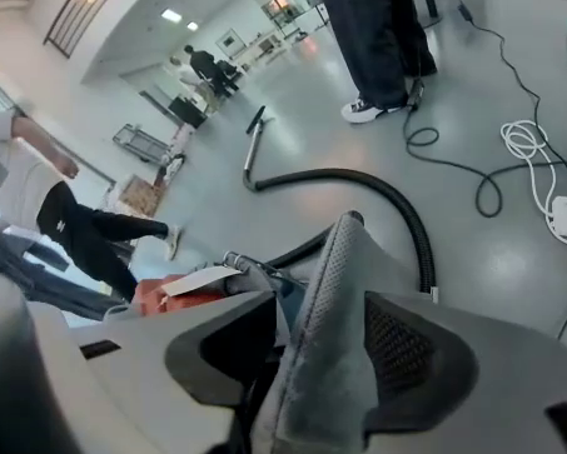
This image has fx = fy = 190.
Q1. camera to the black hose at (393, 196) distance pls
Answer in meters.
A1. 0.44 metres

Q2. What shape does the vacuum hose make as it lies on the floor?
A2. A curved arch

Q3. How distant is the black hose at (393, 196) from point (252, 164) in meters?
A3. 0.84 metres

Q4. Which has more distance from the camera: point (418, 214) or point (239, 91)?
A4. point (239, 91)

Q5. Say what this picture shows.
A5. A tilted view past your gripper shows a grey-floored room with a vacuum hose and cables on the floor and several people standing or walking about.

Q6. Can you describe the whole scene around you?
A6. You are in a large indoor space with a smooth grey floor, where a vacuum hose and some loose cables are lying. A few people are standing or walking around, with carts, boxes and other items further back. Your gripper and a grey padded object fill the bottom of the view.

